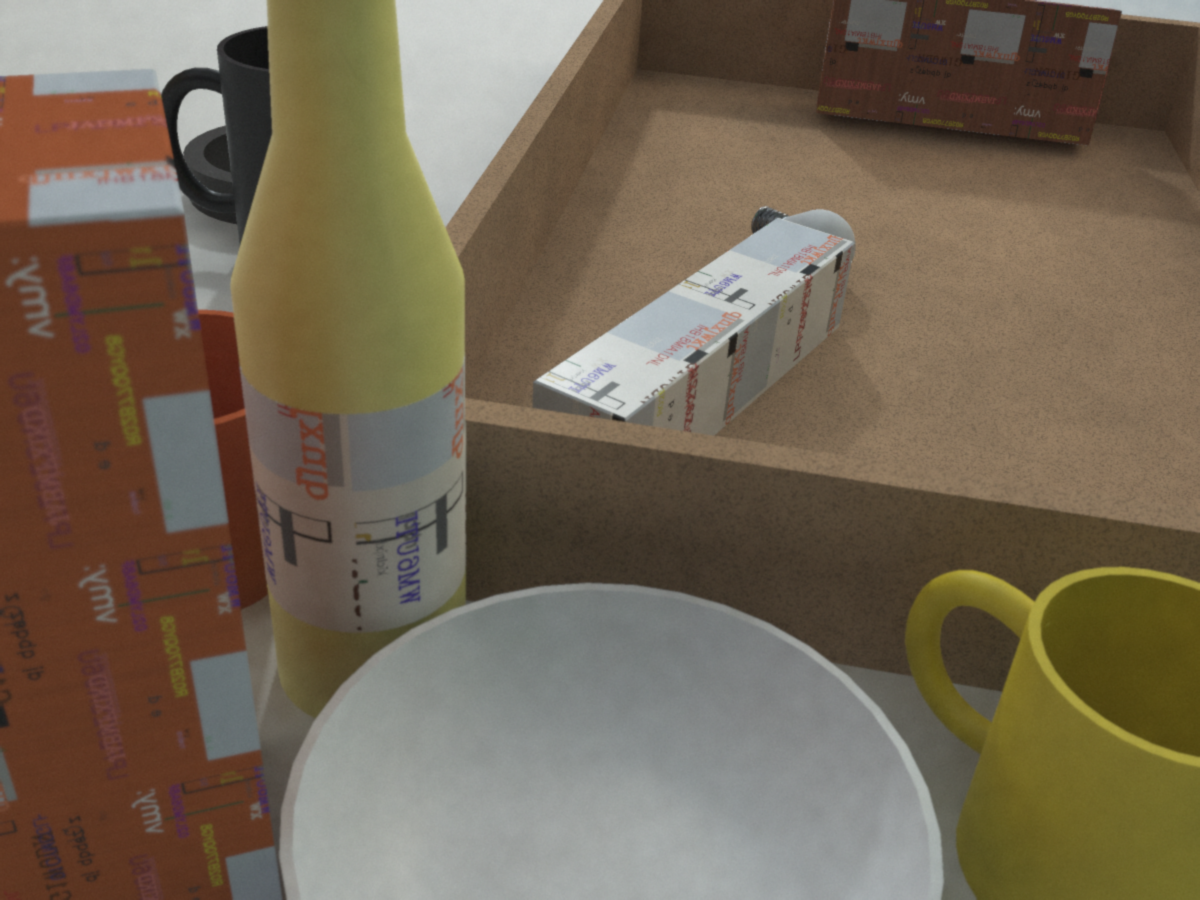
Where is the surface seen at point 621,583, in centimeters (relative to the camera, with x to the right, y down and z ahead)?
(0.7, 4.4, 41.0)

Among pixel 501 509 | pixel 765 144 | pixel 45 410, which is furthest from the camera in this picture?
pixel 765 144

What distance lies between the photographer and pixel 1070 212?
73.4cm

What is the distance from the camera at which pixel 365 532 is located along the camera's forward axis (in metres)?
0.334

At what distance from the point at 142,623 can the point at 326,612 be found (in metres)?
0.109

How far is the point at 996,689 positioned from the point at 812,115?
53.9 centimetres

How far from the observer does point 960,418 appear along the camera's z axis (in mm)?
538

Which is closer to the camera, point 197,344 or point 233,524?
point 197,344

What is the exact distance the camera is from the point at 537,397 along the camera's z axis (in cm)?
45.8

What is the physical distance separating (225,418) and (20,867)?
0.457 feet

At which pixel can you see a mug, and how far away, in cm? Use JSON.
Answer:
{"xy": [1061, 758], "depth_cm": 29.7}

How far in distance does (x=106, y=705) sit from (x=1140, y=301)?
56.2 cm

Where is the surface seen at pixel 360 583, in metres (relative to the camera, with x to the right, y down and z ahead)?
(-0.067, 0.037, 0.344)

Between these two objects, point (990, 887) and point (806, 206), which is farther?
point (806, 206)

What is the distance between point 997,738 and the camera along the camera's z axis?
1.067 feet

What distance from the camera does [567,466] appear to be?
387mm

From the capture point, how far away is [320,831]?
0.312m

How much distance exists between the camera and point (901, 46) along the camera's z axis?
0.804m
